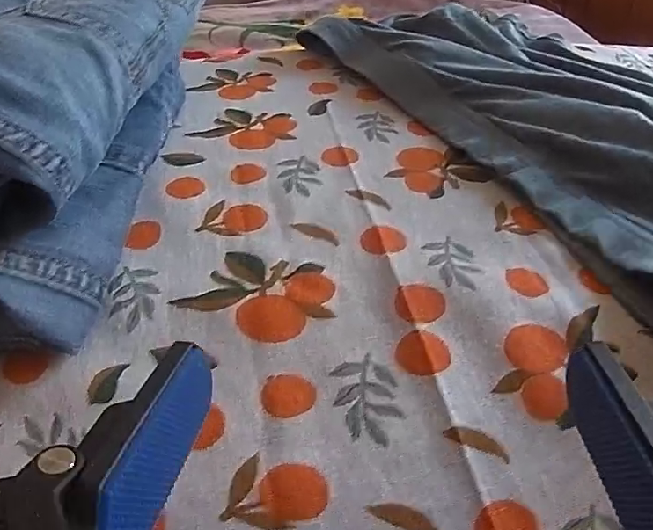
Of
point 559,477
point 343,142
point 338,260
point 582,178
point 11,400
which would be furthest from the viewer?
point 343,142

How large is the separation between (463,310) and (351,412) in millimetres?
64

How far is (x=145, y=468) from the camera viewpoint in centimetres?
8.6

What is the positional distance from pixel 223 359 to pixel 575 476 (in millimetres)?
128

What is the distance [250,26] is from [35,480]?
1.219m

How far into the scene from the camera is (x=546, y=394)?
17.9cm

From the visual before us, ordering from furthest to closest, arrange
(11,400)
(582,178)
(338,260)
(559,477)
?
(582,178) → (338,260) → (11,400) → (559,477)

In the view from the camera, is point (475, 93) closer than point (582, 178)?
No

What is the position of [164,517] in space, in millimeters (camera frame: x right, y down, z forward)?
(-51, 77, 149)

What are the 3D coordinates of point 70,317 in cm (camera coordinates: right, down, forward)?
(-9.3, 2.1, 18.3)

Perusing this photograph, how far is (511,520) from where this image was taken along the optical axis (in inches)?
5.74

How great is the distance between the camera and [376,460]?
16.5 centimetres

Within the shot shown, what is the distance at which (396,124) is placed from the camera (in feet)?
1.043

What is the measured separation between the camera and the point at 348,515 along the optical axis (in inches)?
5.95

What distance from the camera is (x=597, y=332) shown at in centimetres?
19.7

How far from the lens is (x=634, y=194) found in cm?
24.6

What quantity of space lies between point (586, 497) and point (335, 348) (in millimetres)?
102

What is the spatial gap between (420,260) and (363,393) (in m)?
0.072

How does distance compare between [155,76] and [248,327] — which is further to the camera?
[155,76]

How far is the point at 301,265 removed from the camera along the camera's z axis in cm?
23.0

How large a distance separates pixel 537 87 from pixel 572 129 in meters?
0.056

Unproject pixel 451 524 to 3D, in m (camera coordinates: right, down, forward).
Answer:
(0.035, 0.079, 0.147)
